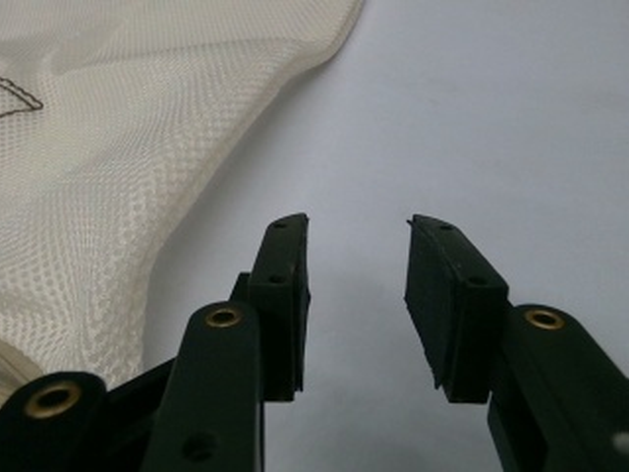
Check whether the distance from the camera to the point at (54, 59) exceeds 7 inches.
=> yes
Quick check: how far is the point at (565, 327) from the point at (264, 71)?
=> ~7.7 inches
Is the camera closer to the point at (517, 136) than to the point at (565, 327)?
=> no
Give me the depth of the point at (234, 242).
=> ~7.3 inches
